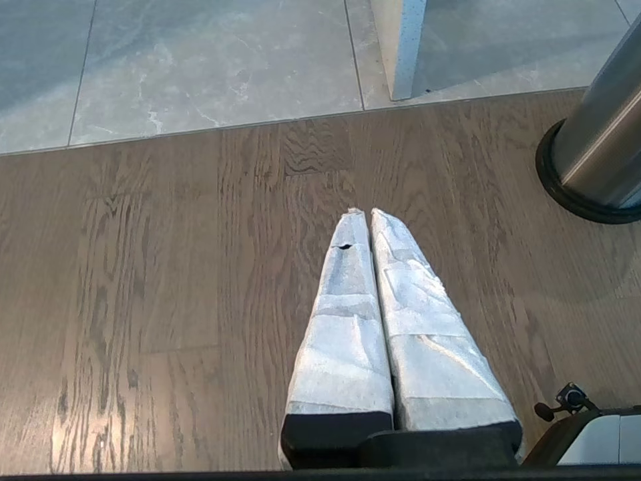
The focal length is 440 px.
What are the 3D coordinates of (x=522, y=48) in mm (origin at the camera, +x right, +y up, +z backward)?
(439, 417, -938)

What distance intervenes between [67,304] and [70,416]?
186 millimetres

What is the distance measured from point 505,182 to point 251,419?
60.2 centimetres

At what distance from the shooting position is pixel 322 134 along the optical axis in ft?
2.85

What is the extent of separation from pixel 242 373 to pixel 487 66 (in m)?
0.79

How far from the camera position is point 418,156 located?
83.3cm

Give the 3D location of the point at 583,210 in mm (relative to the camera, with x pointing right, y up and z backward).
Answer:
(458, 52, -744)

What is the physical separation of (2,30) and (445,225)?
3.745 ft

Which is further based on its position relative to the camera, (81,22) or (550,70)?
(81,22)

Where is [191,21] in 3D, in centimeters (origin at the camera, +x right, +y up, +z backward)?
(-30.7, 51.9, -104.0)

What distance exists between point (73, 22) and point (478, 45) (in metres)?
0.96

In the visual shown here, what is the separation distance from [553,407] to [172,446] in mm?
564

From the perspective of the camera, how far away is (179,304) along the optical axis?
732mm

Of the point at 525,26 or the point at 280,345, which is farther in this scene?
the point at 525,26

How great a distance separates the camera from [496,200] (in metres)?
0.78

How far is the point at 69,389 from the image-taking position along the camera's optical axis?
683 mm

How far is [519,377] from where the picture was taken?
64.8 centimetres

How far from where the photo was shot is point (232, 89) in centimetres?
93.6

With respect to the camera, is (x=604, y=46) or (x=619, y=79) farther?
(x=604, y=46)

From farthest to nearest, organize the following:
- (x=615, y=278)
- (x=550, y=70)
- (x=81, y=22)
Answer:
(x=81, y=22) > (x=550, y=70) > (x=615, y=278)

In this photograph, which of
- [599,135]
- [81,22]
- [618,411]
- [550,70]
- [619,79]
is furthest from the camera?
[81,22]

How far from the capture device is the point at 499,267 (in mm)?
726

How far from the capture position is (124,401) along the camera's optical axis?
26.37 inches
